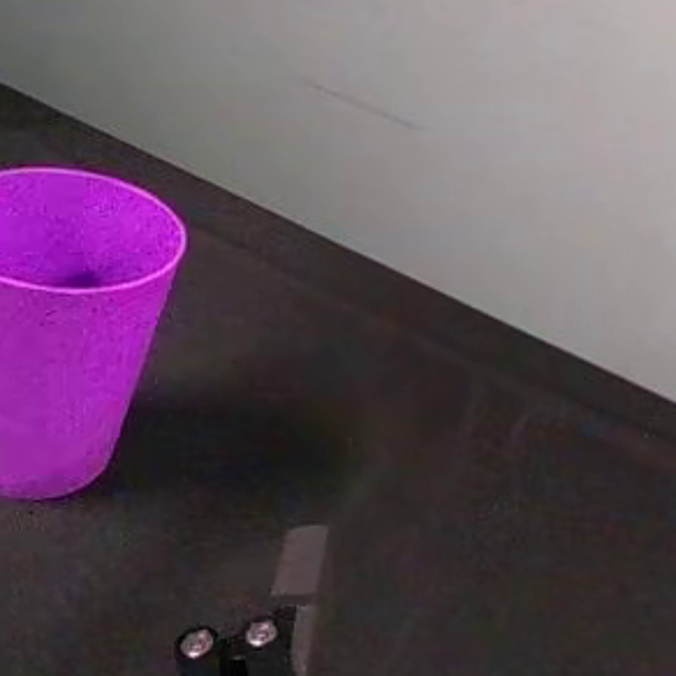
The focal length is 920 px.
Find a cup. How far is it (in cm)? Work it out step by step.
Position in the image: (54, 260)
Edges: (52, 167), (85, 484)
Size in pixels = √((85 - 52)² + (484 - 167)²) = 319 px
Real size ≈ 9.7 cm
Depth = focal length · real size / size in pixels = 920 · 9.7 / 319 = 28.0 cm
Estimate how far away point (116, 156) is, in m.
0.46
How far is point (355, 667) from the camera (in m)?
0.26
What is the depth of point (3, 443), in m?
0.26
